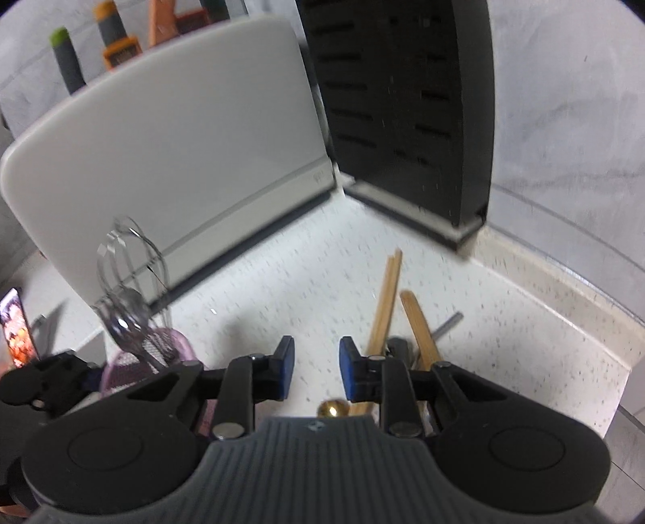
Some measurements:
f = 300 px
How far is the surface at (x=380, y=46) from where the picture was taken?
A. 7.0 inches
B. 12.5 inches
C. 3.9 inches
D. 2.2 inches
A

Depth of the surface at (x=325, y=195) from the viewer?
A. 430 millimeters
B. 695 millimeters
A

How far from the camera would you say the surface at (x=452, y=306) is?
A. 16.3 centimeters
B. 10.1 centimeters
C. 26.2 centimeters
C

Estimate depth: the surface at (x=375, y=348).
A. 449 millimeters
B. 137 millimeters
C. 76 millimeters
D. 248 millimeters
D

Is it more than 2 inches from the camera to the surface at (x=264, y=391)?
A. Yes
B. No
A

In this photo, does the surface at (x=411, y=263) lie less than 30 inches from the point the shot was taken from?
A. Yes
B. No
A

